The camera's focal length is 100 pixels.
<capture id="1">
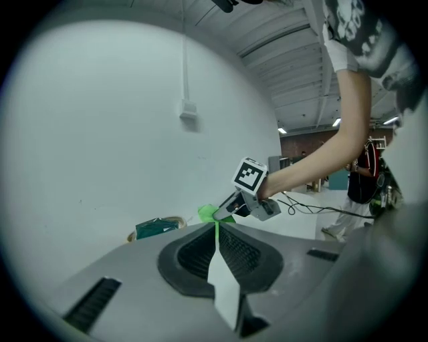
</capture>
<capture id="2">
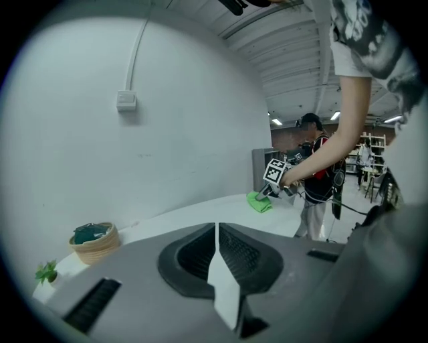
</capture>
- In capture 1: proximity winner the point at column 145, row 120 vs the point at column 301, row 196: the point at column 145, row 120
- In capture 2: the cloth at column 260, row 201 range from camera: 452 mm
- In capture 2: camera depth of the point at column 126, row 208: 367 mm
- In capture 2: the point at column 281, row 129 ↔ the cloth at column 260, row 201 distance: 5517 mm
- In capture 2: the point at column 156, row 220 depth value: 435 mm
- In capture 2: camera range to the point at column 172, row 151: 517 mm
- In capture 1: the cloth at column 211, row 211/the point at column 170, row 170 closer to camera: the cloth at column 211, row 211
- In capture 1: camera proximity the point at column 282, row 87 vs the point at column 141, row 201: the point at column 141, row 201
